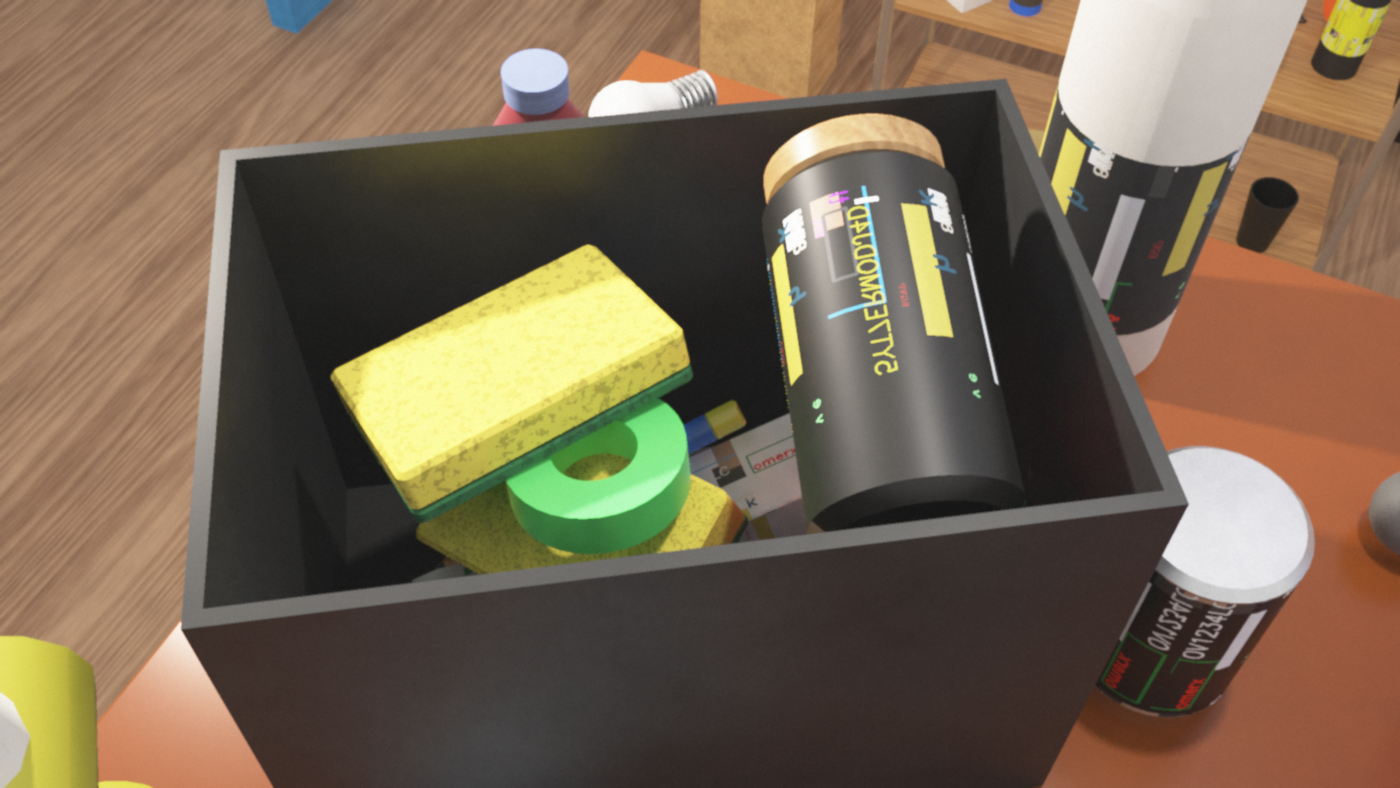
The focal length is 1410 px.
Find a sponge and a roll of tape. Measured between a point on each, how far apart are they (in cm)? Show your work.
Sponge: at (510, 379), depth: about 50.1 cm
Roll of tape: at (615, 499), depth: about 48.9 cm
Offset in the image plane: about 5.7 cm
Depth offset = 50.1 - 48.9 = 1.2 cm
Distance = sqrt(offset in the image plane^2 + depth offset^2) = sqrt(5.7^2 + 1.2^2) = 5.8 cm
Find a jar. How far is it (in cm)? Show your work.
Pixel: (883, 330)
Edge pixels: (778, 334), (982, 305)
Size in pixels = sqrt((982 - 778)^2 + (334 - 305)^2) = 206 px
True size: about 7.0 cm
Depth = focal length * true size / size in pixels = 1410 * 7.0 / 206 = 47.9 cm
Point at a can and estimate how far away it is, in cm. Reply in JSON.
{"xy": [1211, 585], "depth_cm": 53.9}
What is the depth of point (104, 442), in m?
1.845
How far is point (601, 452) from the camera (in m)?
0.532
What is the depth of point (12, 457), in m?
1.829
